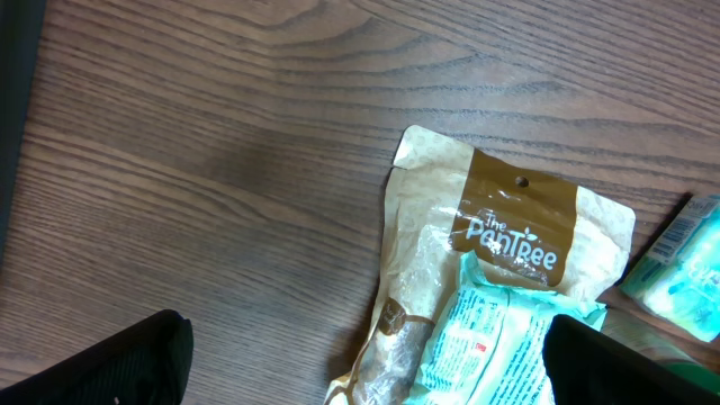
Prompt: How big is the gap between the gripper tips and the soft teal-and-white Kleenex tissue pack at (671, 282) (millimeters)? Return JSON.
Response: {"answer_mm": 216}

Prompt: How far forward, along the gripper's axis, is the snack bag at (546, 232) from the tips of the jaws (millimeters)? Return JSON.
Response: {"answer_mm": 110}

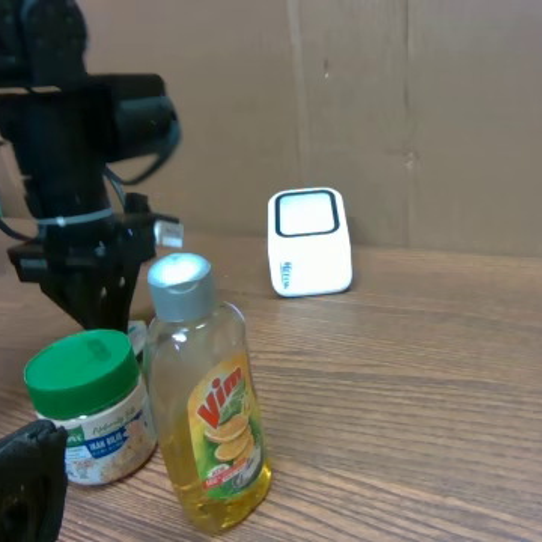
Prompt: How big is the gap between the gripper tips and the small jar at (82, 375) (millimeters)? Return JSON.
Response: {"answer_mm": 254}

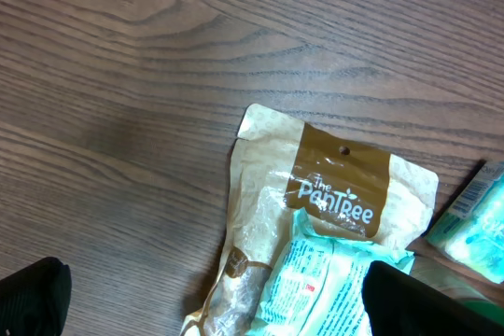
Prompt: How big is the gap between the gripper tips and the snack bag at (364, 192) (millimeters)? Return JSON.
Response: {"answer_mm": 157}

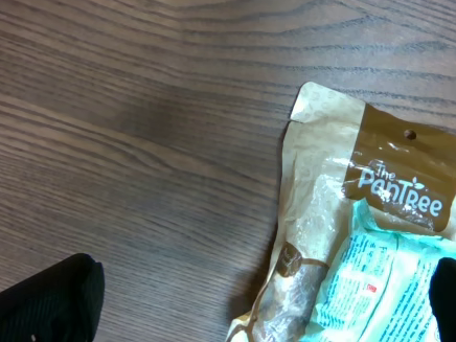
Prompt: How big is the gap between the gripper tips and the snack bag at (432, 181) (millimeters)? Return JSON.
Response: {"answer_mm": 157}

